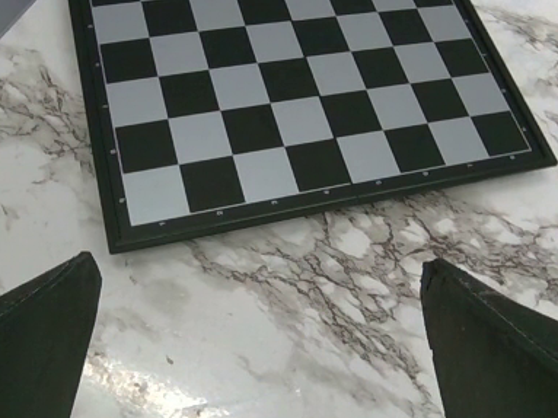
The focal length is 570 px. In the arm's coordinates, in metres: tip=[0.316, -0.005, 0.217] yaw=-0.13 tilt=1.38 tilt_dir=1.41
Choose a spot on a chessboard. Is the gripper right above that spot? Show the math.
Chessboard: pixel (289, 57)
Going straight down, the gripper lands at: (211, 403)
Error right in the picture ~ 0.040 m
Error up in the picture ~ 0.238 m
Picture right, in the arm's axes = (cos(yaw), sin(yaw)) = (cos(-0.13), sin(-0.13)) = (0.992, -0.130)
Picture up, in the arm's axes = (-sin(yaw), cos(yaw)) = (0.130, 0.992)
Move = error right * picture right + error up * picture up = 0.040 * (0.992, -0.130) + 0.238 * (0.130, 0.992) = (0.071, 0.231) m
Goal = tip + move = (0.316, -0.005) + (0.071, 0.231) = (0.387, 0.226) m
Distance to move = sqrt(0.071**2 + 0.231**2) = 0.242 m
Lined up (within 0.02 m)? 0.242 >= 0.02, so no
